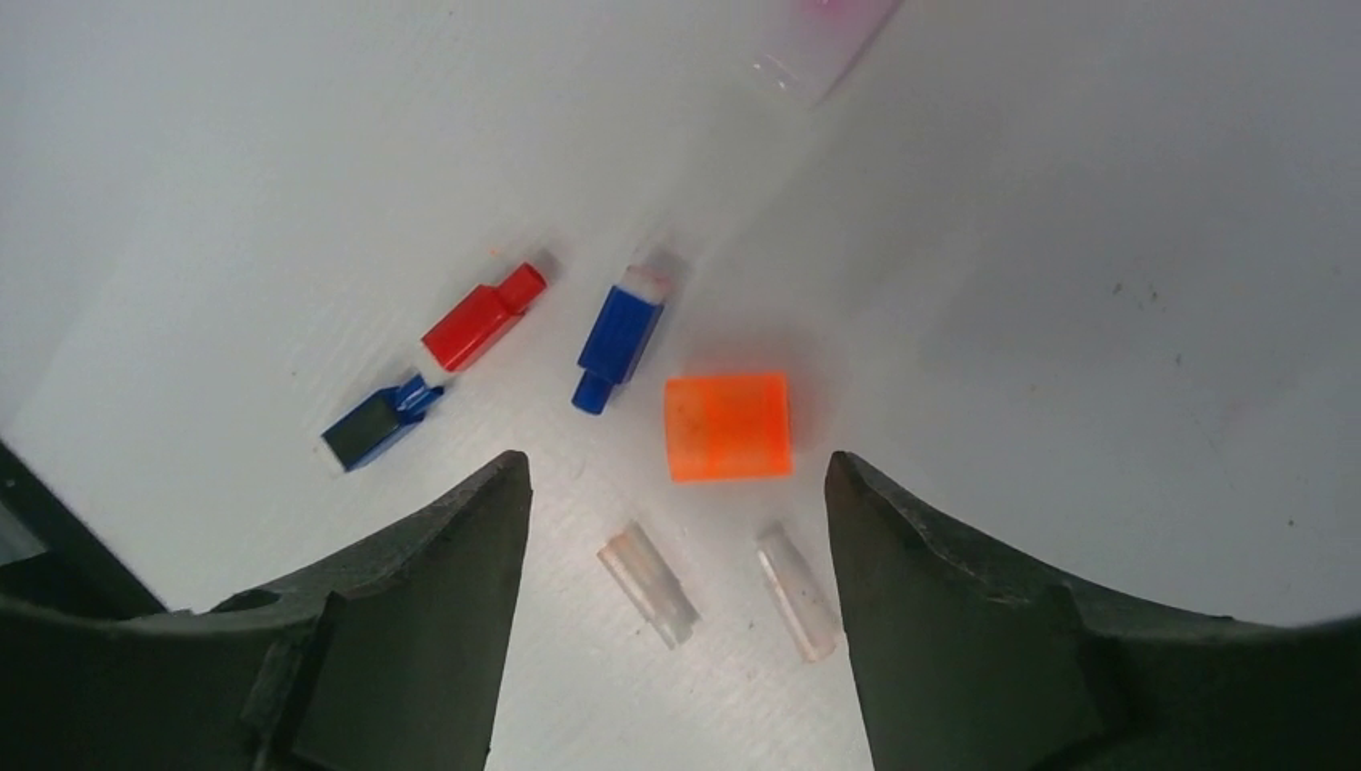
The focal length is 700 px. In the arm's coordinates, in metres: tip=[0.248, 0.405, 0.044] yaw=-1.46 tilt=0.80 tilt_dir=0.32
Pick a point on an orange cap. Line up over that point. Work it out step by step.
Orange cap: at (729, 408)
Going straight down, the gripper lands at: (698, 443)
Offset right in the picture ≈ 0.008 m
Offset up in the picture ≈ 0.008 m
Picture right, in the arm's axes = (cos(yaw), sin(yaw)) = (cos(-1.46), sin(-1.46)) = (0.111, -0.994)
Picture up, in the arm's axes = (-sin(yaw), cos(yaw)) = (0.994, 0.111)
Move = offset right × picture right + offset up × picture up = 0.008 × (0.111, -0.994) + 0.008 × (0.994, 0.111) = (0.009, -0.007) m
New position = tip + move = (0.248, 0.405) + (0.009, -0.007) = (0.257, 0.398) m
Distance to move = √(0.009² + (-0.007)²) = 0.011 m
Lined up before moving (within 0.02 m)? 0.011 < 0.02, so yes
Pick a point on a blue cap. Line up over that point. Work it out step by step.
Blue cap: at (593, 389)
Going straight down, the gripper lands at: (698, 443)
Offset right in the picture ≈ -0.029 m
Offset up in the picture ≈ 0.012 m
Picture right, in the arm's axes = (cos(yaw), sin(yaw)) = (cos(-1.46), sin(-1.46)) = (0.111, -0.994)
Picture up, in the arm's axes = (-sin(yaw), cos(yaw)) = (0.994, 0.111)
Move = offset right × picture right + offset up × picture up = -0.029 × (0.111, -0.994) + 0.012 × (0.994, 0.111) = (0.009, 0.030) m
New position = tip + move = (0.248, 0.405) + (0.009, 0.030) = (0.257, 0.435) m
Distance to move = √(0.009² + 0.030²) = 0.031 m
Lined up before moving (within 0.02 m)? 0.031 ≥ 0.02, so no
